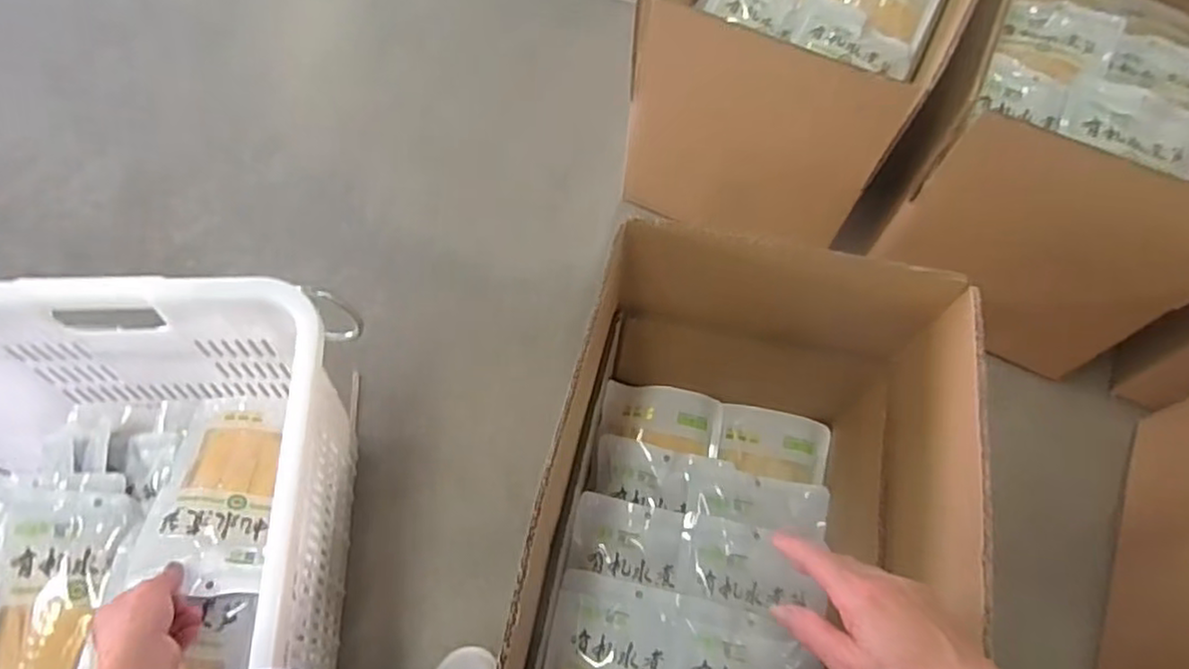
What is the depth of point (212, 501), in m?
0.688
